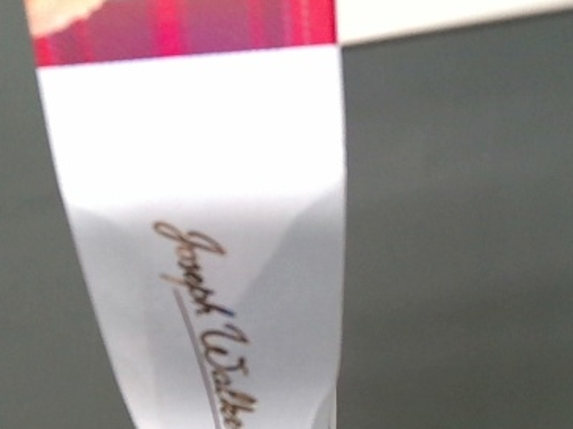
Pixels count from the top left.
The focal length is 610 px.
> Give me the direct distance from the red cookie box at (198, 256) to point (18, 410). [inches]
24 in
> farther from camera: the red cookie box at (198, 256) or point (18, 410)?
Point (18, 410)
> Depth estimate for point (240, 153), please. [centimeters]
7 cm
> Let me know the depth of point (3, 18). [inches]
21 in
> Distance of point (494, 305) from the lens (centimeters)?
52 cm
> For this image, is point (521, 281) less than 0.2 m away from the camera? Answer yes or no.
No
